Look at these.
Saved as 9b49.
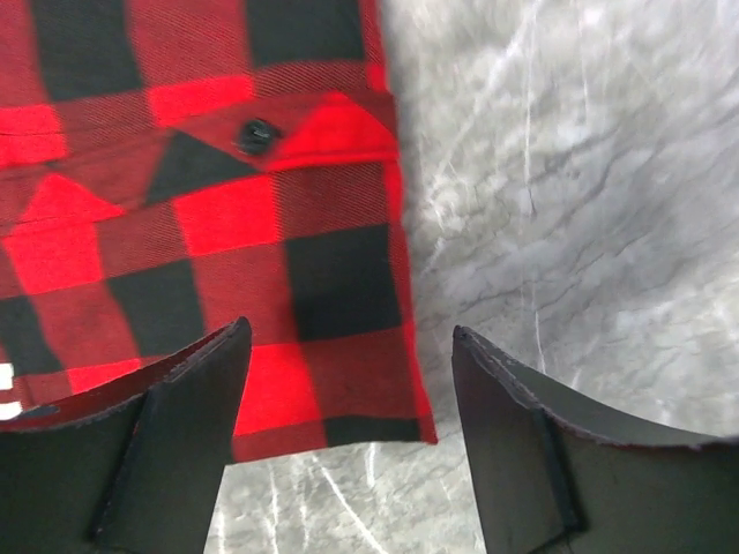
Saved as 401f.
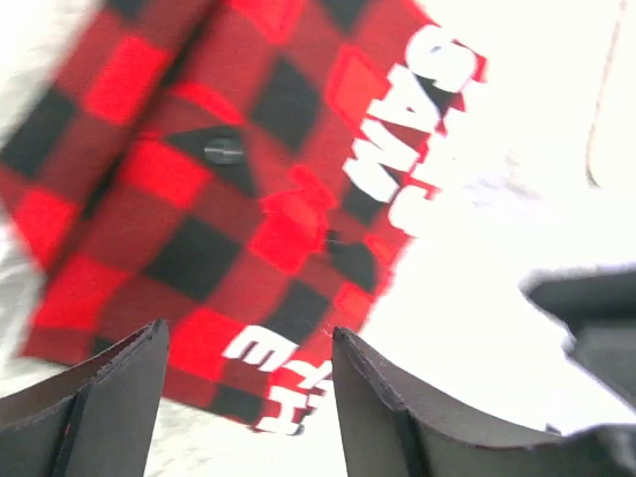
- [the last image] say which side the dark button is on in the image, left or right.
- Left.
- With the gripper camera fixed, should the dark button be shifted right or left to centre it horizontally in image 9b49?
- Right.
